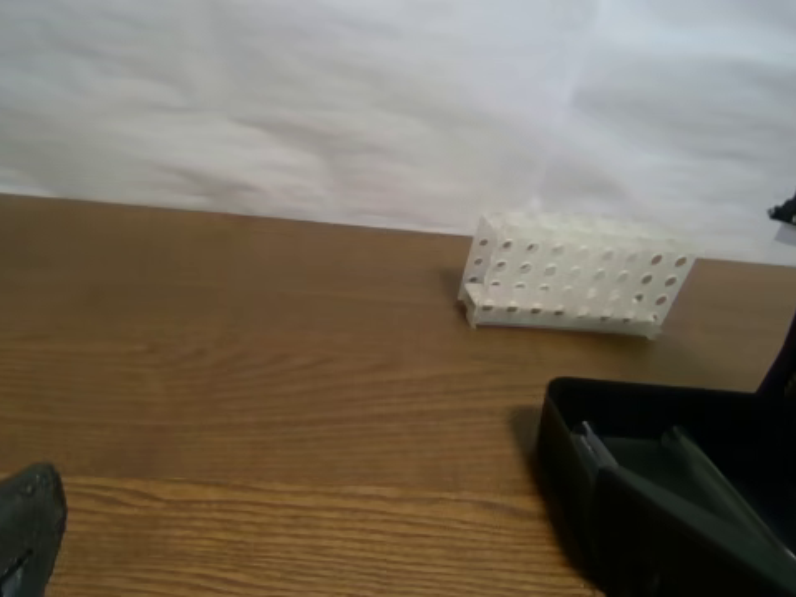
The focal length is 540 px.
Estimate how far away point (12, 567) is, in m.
0.084
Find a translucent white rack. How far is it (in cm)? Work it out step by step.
Position in the image: (574, 272)
Edges: (466, 266), (683, 281)
Apparent size = √((683 − 466)² + (281 − 266)²) = 218 px
Physical size ≈ 18.8 cm
Distance from the camera = focal length × physical size / apparent size = 540 × 18.8 / 218 = 46.6 cm
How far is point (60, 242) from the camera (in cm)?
51.7
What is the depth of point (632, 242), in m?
0.448
